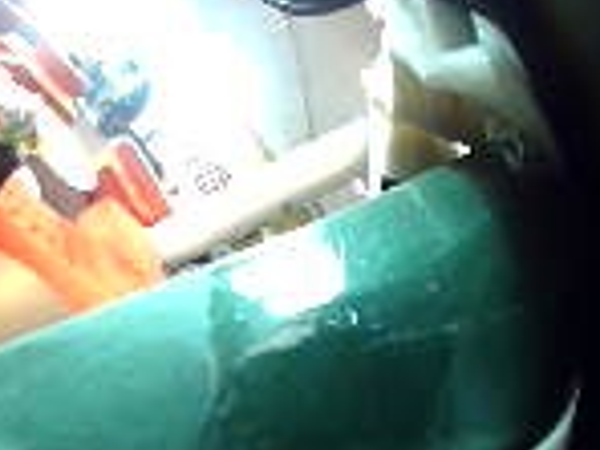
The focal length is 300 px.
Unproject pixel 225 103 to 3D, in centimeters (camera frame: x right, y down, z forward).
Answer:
(-102.9, -207.5, 551.0)

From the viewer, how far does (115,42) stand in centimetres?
435.4

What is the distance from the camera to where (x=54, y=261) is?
720 millimetres

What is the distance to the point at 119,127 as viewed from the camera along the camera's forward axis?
16.445ft

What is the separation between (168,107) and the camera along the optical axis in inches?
207.05

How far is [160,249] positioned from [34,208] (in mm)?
1843

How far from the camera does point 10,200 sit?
0.884 meters

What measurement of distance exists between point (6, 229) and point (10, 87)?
44.0 cm

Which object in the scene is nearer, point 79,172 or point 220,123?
point 79,172

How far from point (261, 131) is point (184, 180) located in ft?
5.375

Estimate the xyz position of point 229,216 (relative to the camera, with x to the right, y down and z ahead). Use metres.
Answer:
(-0.658, -0.080, 3.114)

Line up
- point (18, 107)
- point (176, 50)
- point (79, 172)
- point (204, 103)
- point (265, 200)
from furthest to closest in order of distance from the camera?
1. point (204, 103)
2. point (176, 50)
3. point (265, 200)
4. point (79, 172)
5. point (18, 107)

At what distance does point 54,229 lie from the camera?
1.148 metres

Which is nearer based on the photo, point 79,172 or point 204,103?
point 79,172

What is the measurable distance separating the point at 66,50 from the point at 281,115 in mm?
3676

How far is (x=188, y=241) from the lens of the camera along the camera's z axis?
296.5 centimetres

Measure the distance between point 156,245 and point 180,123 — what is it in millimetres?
3321

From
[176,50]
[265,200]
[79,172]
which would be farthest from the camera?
[176,50]

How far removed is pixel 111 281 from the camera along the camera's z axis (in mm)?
1494

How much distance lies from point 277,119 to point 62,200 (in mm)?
4274

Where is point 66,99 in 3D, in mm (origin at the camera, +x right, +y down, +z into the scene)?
(-1945, -1404, 2444)

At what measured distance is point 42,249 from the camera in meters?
0.681

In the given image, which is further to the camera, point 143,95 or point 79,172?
point 143,95
